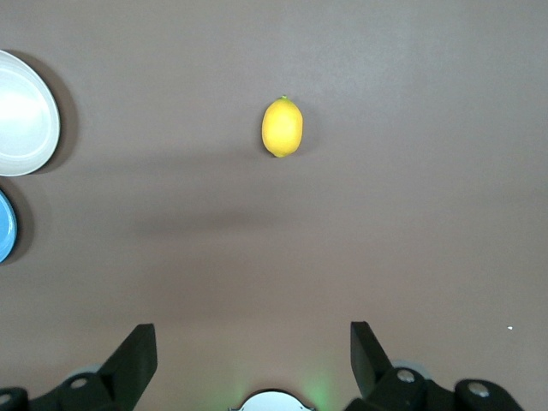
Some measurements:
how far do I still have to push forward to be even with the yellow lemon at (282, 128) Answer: 34.4 cm
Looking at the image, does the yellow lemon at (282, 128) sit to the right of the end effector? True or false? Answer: true
